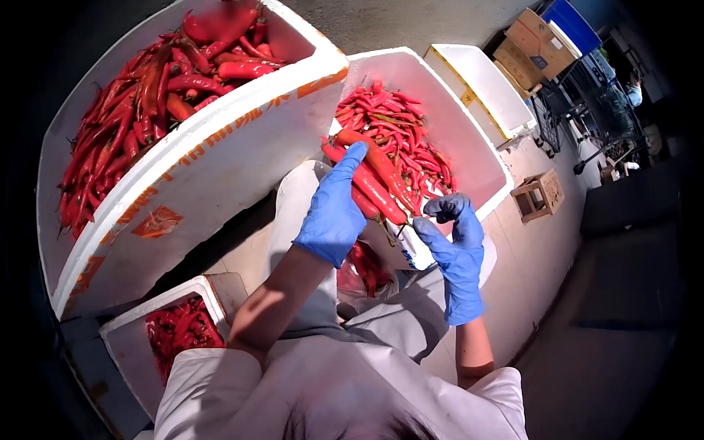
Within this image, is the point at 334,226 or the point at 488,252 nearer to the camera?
the point at 334,226

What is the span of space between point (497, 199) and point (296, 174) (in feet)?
1.640

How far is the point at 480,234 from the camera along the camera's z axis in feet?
0.718

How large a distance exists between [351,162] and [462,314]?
0.229 meters

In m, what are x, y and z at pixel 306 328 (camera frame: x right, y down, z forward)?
(-0.086, 0.201, 0.400)

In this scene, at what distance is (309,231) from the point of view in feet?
0.719

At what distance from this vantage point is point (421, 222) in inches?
8.65

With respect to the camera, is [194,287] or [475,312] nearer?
[475,312]

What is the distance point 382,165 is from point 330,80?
116 millimetres

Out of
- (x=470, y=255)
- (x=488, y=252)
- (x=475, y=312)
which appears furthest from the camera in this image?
(x=488, y=252)

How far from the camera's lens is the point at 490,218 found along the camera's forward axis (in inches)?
37.30

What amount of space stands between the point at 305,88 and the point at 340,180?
108mm

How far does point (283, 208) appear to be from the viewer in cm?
39.3

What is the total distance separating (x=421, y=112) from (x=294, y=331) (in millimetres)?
761

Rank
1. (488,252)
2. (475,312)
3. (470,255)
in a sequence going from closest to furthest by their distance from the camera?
(470,255)
(475,312)
(488,252)

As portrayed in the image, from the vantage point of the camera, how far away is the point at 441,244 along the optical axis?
22.4cm

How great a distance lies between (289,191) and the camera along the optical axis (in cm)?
38.8

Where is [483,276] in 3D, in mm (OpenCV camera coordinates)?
(273, 105, 395)

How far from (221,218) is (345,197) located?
0.273 metres

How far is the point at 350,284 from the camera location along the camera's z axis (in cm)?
66.9

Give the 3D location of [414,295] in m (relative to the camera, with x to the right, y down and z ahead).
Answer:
(0.133, 0.145, 0.439)

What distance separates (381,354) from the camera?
1.069 feet
